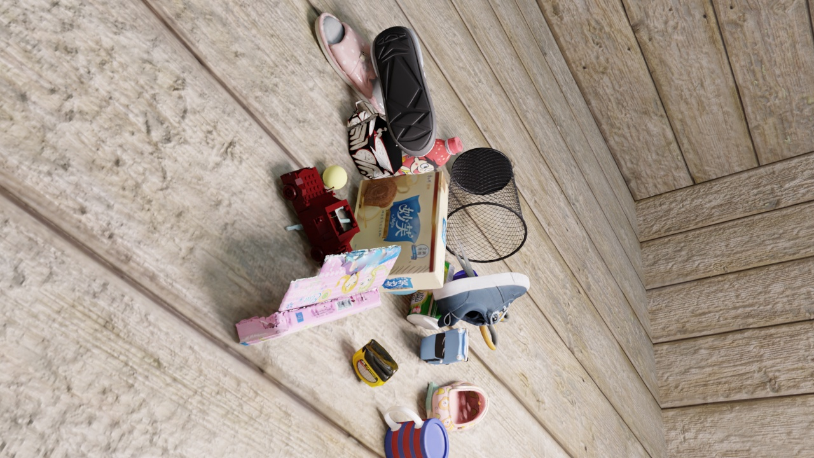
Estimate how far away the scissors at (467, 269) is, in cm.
116.0
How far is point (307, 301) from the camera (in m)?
0.765
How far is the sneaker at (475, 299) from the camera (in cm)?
106.3
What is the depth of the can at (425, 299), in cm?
108.4
